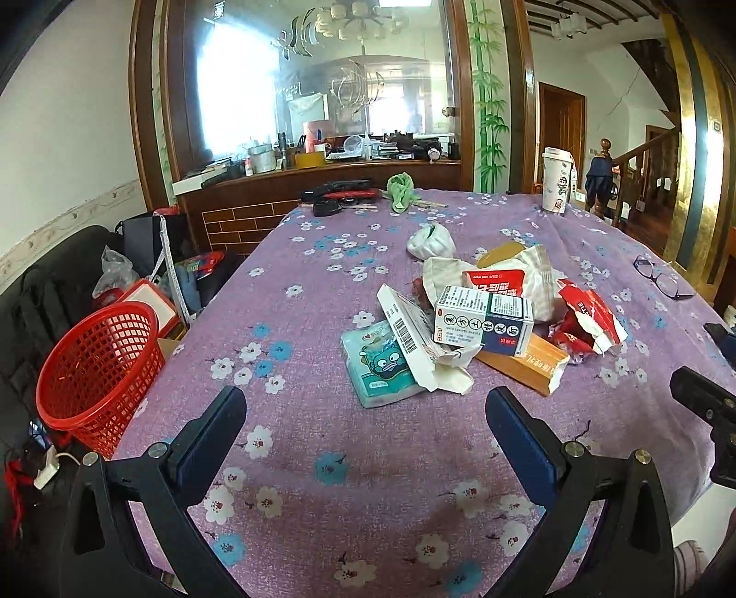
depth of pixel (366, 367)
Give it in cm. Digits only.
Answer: 21.2
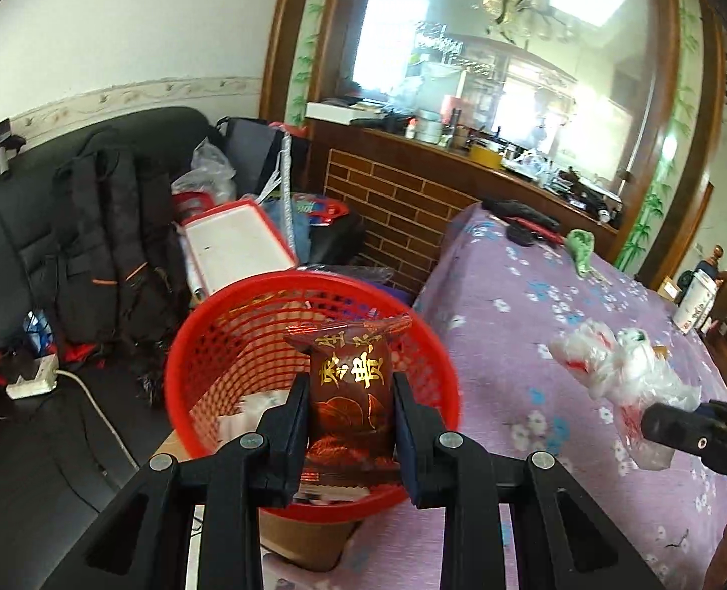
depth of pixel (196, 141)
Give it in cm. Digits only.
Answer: 84.5
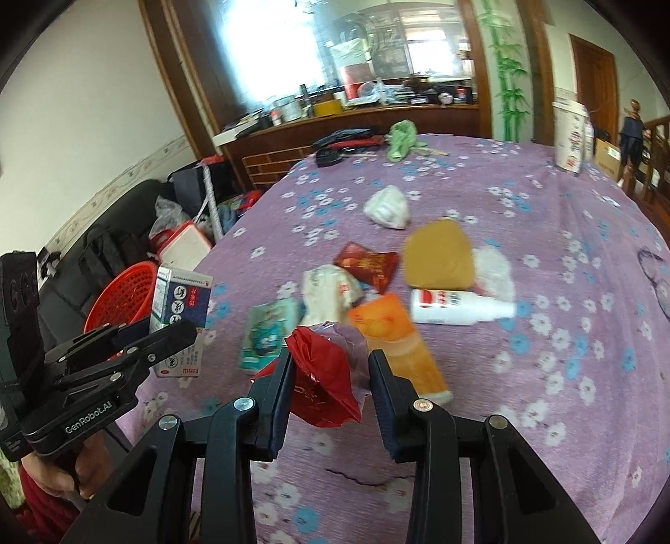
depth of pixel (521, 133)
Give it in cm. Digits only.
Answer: 66.0
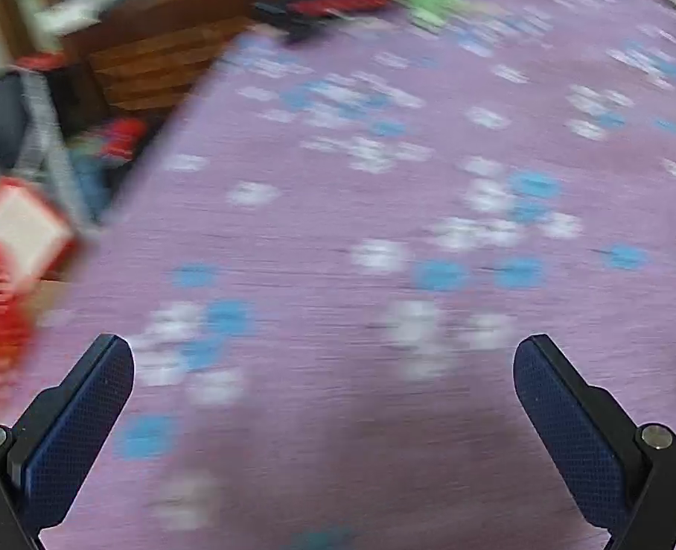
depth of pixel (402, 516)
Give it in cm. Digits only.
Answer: 15.1
